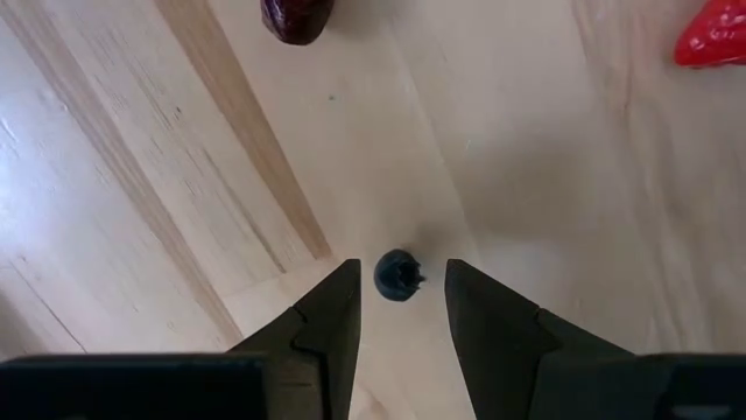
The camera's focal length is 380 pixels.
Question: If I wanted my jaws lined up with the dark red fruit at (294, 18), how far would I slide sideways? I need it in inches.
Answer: 1.2 in left

